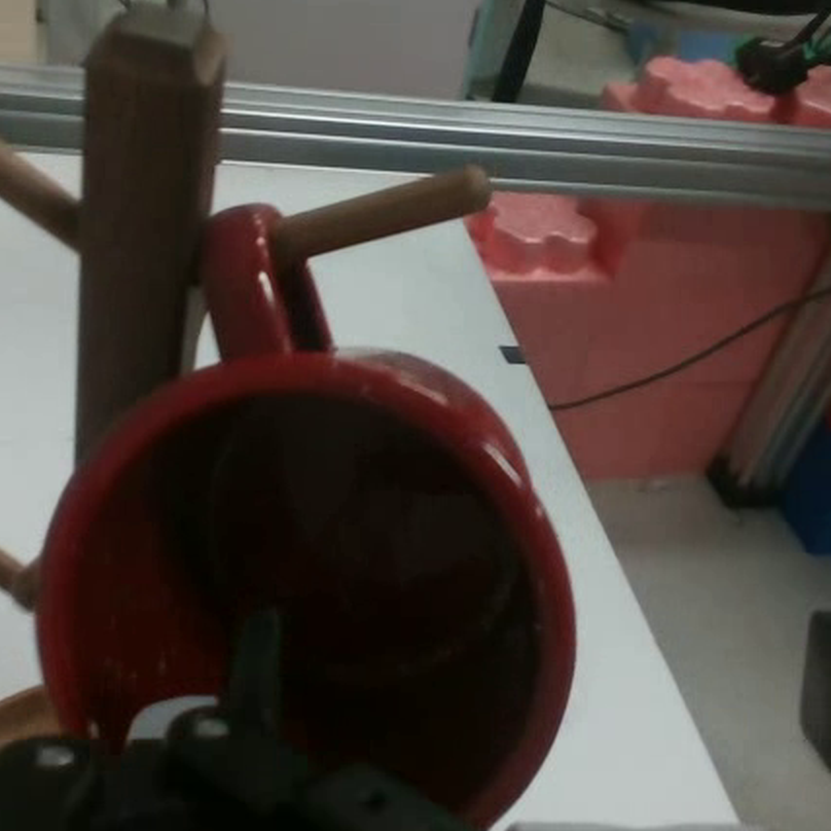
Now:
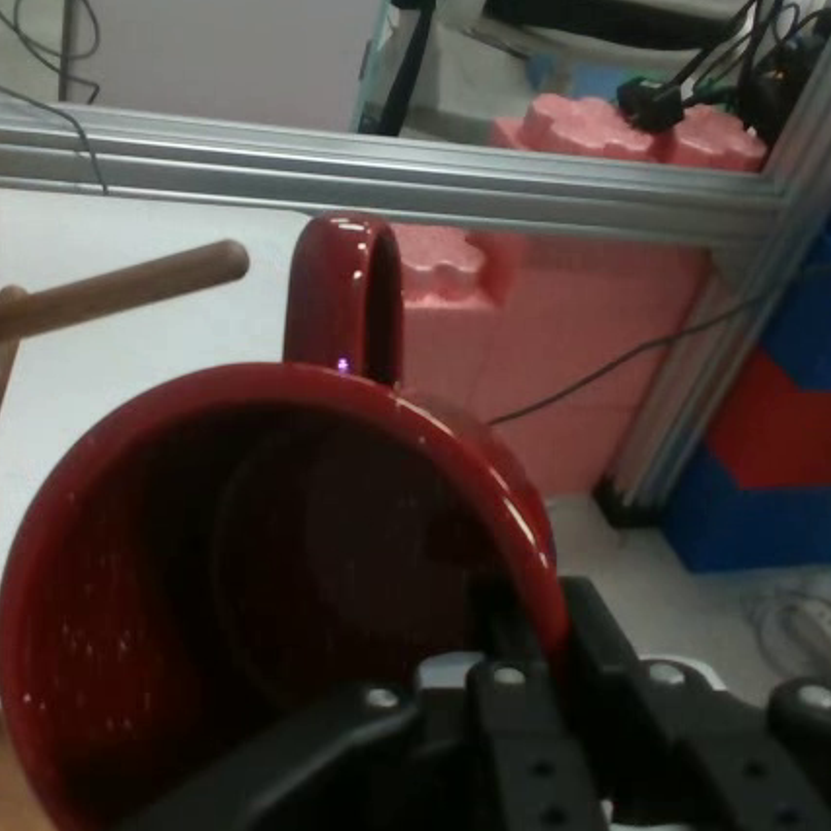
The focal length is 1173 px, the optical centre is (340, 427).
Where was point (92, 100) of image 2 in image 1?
hidden
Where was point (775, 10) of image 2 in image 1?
out of view
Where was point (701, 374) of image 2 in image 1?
[824, 346]
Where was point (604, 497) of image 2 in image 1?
[718, 476]
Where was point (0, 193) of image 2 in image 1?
hidden
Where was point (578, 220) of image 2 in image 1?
[699, 186]
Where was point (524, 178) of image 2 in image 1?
[642, 142]
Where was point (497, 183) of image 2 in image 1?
[614, 149]
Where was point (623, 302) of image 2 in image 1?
[742, 272]
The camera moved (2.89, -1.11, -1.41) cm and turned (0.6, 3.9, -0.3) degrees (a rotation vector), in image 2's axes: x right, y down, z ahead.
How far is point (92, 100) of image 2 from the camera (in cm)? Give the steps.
Same point in image 1: hidden, so can't triangulate
Depth ≈ 119.0 cm
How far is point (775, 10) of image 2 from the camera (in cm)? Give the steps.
Same point in image 1: out of view, so can't triangulate
Depth ≈ 124.6 cm
